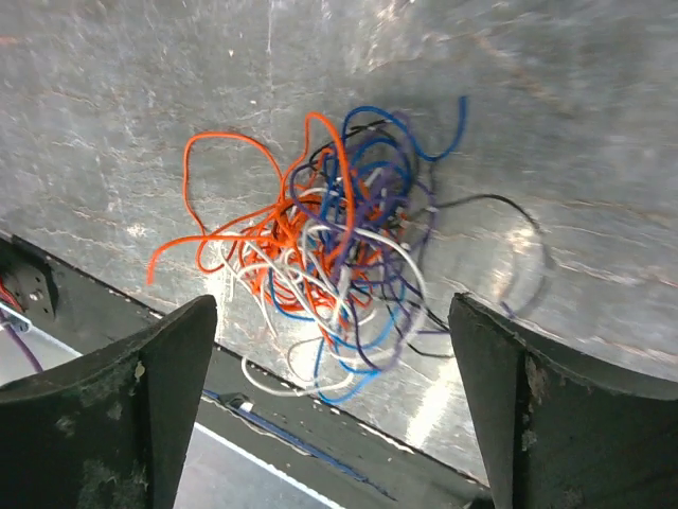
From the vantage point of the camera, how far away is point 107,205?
0.311 metres

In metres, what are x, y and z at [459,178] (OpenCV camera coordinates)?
(0.058, -0.036, 0.195)

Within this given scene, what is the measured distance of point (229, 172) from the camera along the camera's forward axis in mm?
249

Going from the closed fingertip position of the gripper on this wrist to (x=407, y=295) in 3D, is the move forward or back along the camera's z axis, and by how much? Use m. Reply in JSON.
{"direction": "forward", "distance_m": 0.087}

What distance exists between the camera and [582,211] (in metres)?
0.180

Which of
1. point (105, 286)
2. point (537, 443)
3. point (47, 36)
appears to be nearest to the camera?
point (537, 443)

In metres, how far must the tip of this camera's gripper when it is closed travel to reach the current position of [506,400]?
0.067

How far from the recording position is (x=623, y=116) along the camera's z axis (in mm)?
158

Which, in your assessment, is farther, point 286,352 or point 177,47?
point 286,352

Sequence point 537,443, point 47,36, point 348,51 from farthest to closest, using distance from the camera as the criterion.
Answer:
point 47,36 > point 348,51 > point 537,443

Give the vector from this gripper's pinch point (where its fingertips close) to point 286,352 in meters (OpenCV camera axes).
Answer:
(-0.035, 0.053, 0.155)

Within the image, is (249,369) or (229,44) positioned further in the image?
(249,369)

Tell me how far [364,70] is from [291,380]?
0.225 meters

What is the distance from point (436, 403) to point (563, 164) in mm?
166

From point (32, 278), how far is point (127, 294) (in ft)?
0.386

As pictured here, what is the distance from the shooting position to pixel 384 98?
7.56 inches

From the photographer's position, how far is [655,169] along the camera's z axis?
162 millimetres

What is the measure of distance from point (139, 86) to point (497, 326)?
0.797 ft

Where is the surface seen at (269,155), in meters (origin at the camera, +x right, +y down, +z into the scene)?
(-0.037, -0.055, 0.229)

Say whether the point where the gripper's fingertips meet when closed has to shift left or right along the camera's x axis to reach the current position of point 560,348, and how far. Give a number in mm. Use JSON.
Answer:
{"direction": "right", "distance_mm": 54}

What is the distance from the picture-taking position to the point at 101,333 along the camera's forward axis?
1.307 ft

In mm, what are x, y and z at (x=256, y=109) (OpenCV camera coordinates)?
(-43, -78, 222)

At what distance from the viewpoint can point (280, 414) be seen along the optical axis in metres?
0.342

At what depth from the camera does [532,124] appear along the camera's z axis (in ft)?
0.566

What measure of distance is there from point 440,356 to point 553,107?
148 millimetres

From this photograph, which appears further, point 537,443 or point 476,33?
point 476,33
